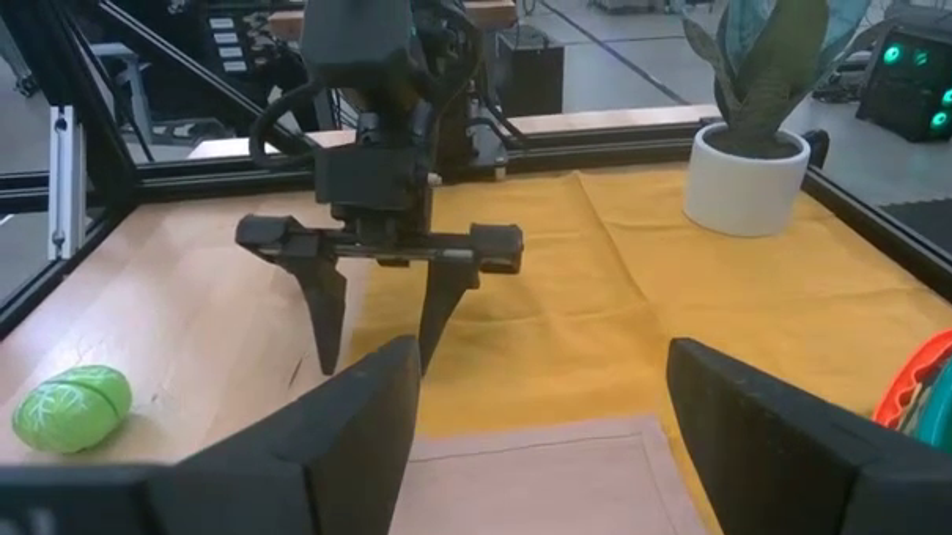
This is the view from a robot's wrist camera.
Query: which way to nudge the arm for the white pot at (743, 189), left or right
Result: right
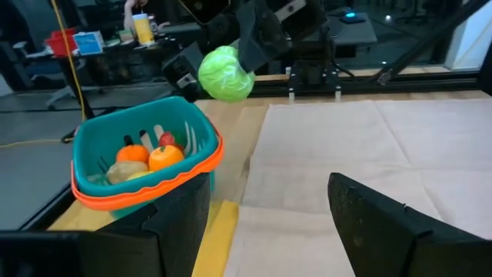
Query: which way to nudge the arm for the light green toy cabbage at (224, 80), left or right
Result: left
